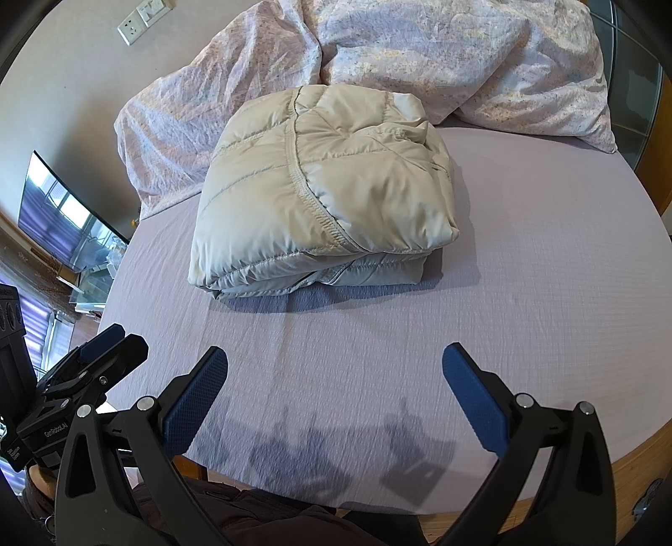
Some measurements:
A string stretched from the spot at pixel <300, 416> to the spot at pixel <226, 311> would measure 17 cm.
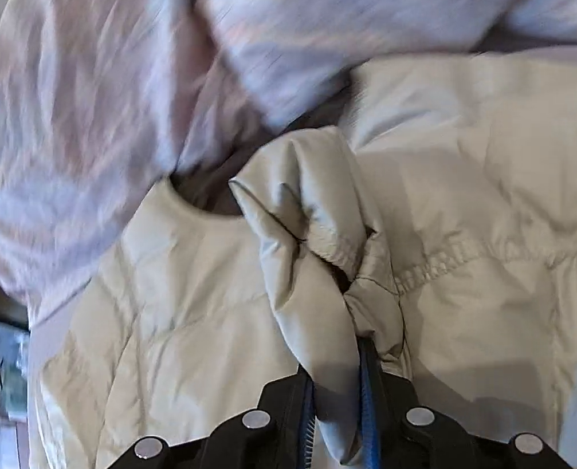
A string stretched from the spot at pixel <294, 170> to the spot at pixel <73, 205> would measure 35 cm.
